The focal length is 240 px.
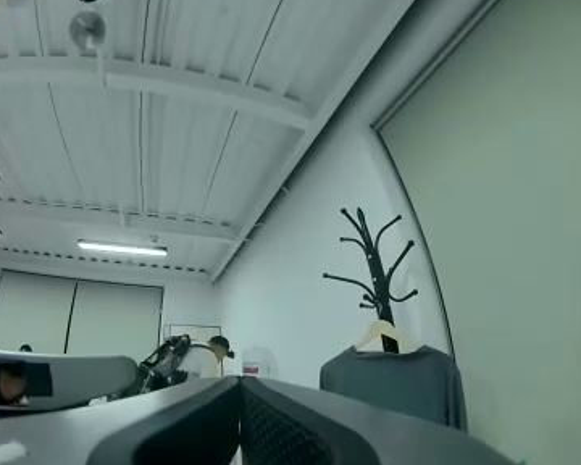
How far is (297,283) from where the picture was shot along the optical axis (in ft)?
6.707

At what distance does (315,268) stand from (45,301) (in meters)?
4.933

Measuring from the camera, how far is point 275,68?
154.8cm

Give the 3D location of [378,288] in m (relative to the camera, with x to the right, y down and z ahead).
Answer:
(0.338, 0.206, 0.903)

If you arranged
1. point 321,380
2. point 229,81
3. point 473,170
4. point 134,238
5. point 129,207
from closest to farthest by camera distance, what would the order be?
point 321,380, point 473,170, point 229,81, point 129,207, point 134,238

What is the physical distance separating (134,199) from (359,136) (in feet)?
7.909

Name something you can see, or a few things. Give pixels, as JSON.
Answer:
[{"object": "pale hanger", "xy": [378, 333]}]

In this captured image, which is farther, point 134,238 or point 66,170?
point 134,238

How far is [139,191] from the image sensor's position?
236.1 centimetres

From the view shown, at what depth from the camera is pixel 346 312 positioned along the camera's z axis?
147.2 centimetres

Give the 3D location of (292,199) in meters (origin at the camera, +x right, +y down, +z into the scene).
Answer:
(0.025, -0.313, 2.314)

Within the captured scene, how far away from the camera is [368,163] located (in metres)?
1.485

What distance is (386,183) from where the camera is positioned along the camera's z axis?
4.543 ft

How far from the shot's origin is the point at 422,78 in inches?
52.20

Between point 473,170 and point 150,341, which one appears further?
point 150,341

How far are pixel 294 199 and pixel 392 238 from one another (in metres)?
1.187

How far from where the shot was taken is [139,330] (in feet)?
12.234

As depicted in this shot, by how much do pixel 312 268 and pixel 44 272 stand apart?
491.9cm
